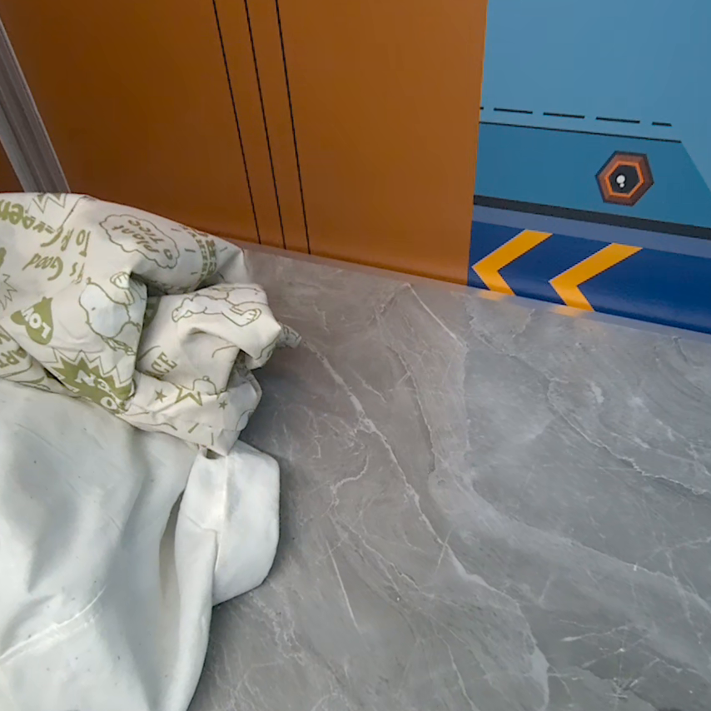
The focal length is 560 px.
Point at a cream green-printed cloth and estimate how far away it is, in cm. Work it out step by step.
Position in the image: (62, 292)
Edges: (0, 377), (53, 194)
Size in pixels = sqrt((53 - 0)^2 + (377 - 194)^2) = 191 px
True size: about 10.7 cm
Distance from the camera = focal length * true size / size in pixels = 560 * 10.7 / 191 = 31.4 cm
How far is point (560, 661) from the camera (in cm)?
32.7
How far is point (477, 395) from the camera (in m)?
0.481
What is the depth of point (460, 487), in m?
0.416
